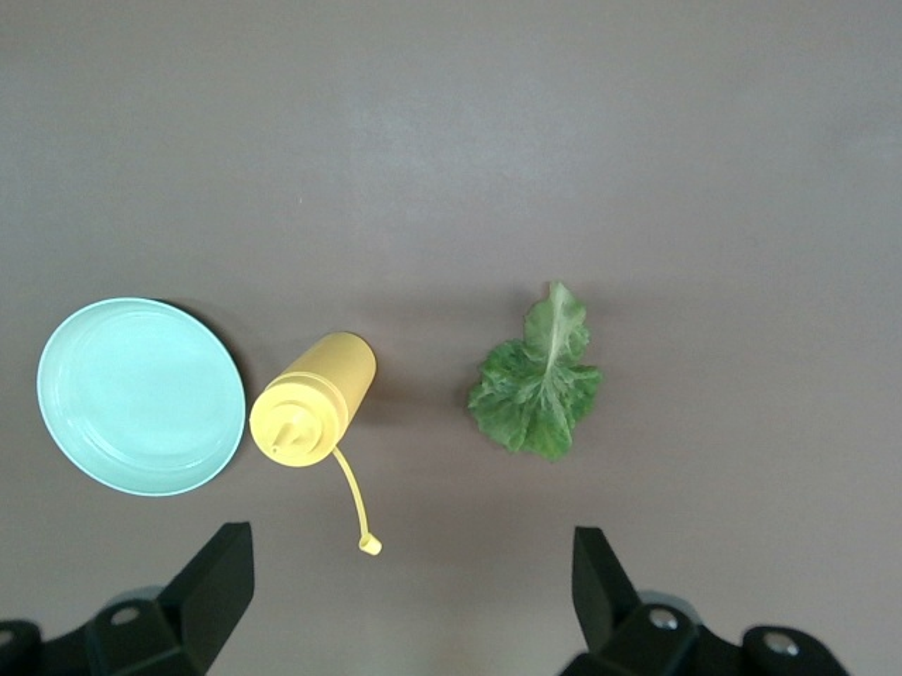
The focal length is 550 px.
Prompt: Is the green lettuce leaf positioned on the right or on the left of the yellow mustard bottle, as seen in the image?
Response: right

Prompt: Would the fingertips end up short of the green lettuce leaf if the gripper moved forward exactly 0.8 m? (Y/N)
Response: N

